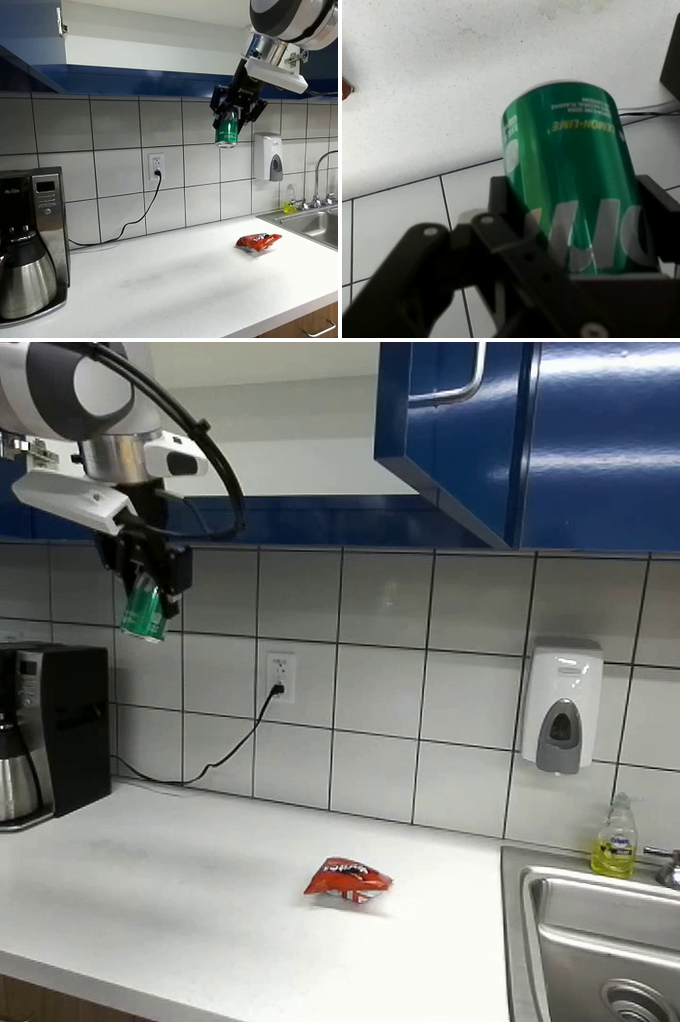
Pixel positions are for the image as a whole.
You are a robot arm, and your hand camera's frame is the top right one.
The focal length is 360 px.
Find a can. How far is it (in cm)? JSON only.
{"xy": [570, 141], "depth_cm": 14.0}
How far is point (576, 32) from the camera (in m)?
0.66
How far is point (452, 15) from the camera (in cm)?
57.2
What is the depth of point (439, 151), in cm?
78.1
